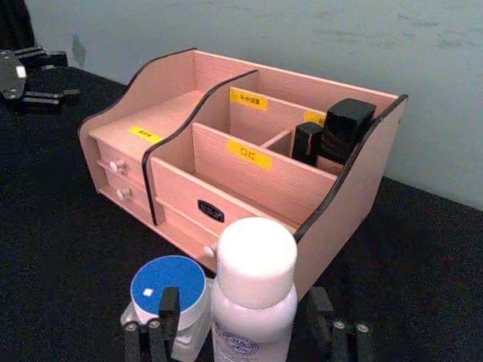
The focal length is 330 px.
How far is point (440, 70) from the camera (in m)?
0.350
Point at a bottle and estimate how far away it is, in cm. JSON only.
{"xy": [253, 306], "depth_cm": 14.5}
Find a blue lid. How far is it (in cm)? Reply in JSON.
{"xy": [174, 270], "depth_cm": 24.5}
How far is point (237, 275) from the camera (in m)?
0.136
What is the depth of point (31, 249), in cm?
33.6
